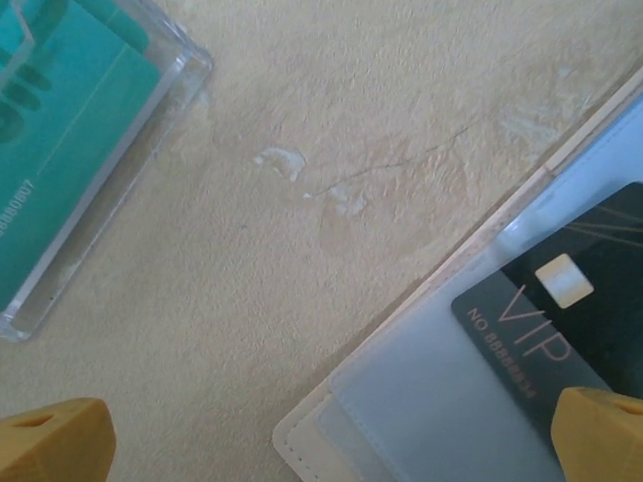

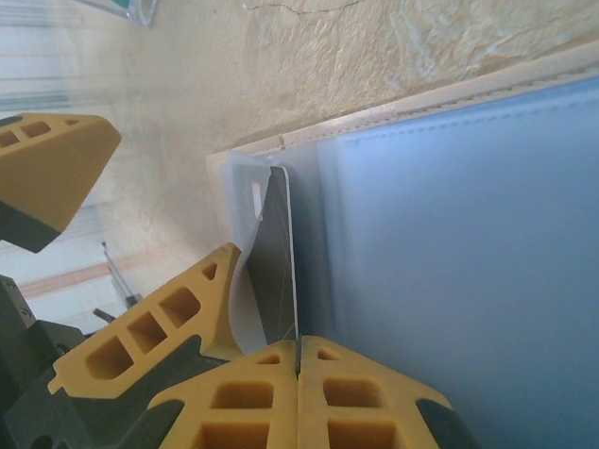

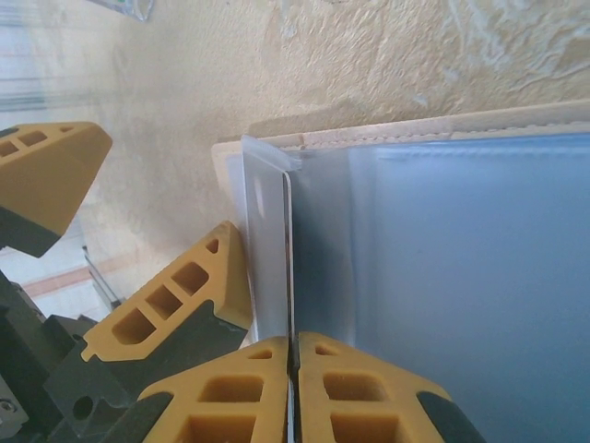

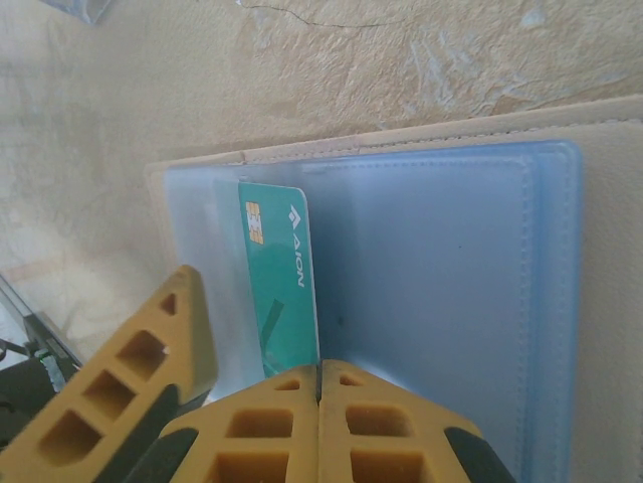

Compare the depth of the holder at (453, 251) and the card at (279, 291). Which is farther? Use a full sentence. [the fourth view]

Depth comparison of the holder at (453, 251) and the card at (279, 291): the farther is the card.

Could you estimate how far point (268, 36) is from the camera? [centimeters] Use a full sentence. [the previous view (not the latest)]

Relative to the camera, point (268, 36) sits at a depth of 10.7 centimeters.

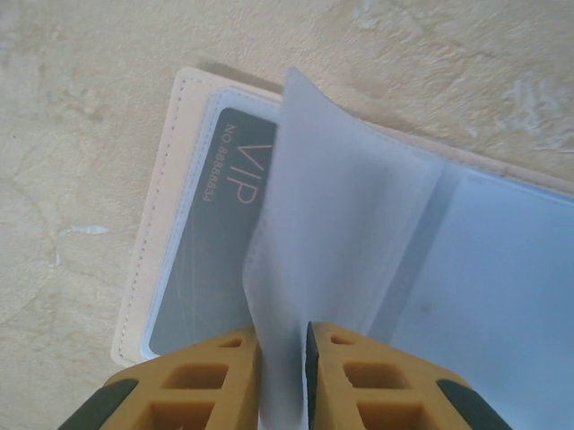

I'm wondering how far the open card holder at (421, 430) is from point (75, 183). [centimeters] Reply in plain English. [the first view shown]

Straight-line distance, point (75, 183) to the open card holder at (421, 430): 11.7 centimeters.

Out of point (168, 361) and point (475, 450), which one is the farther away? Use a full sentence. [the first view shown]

Of point (168, 361) and point (475, 450), the one sitting further away is point (168, 361).

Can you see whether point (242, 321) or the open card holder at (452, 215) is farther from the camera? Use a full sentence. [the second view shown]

Given point (242, 321) and the open card holder at (452, 215), the farther one from the lens is point (242, 321).

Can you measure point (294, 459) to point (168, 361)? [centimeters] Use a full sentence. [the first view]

The Euclidean distance from point (294, 459) to point (168, 361) measures 4.5 centimeters.

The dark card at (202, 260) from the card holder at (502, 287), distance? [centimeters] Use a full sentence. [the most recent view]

The dark card at (202, 260) and the card holder at (502, 287) are 9.2 centimeters apart.

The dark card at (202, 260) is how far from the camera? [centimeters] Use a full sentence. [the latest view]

In camera coordinates, the dark card at (202, 260) has a depth of 11.7 centimeters.

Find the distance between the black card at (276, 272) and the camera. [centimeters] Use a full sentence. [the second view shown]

The depth of the black card at (276, 272) is 11.7 centimeters.

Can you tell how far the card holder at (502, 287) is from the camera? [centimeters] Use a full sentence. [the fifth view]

The card holder at (502, 287) has a depth from the camera of 10.1 centimeters.

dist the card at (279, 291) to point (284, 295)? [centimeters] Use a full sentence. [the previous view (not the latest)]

A string stretched from the card at (279, 291) to point (284, 295) would measure 0.2 centimeters.

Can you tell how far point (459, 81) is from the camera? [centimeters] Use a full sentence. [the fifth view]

Point (459, 81) is at a depth of 10.3 centimeters.

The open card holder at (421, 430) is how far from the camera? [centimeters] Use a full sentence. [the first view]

The distance from the camera to the open card holder at (421, 430) is 11.0 centimeters.

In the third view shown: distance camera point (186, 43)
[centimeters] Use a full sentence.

The camera sees point (186, 43) at a depth of 14.7 centimeters.

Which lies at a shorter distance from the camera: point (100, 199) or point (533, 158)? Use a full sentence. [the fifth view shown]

Comparing point (100, 199) and point (533, 158), the smaller distance from the camera belongs to point (533, 158).

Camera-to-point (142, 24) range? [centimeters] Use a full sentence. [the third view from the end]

The z-distance from the camera to point (142, 24) is 17.6 centimeters.

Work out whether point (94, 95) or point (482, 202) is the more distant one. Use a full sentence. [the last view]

Seen from the camera, of point (94, 95) and point (482, 202) the further one is point (94, 95).

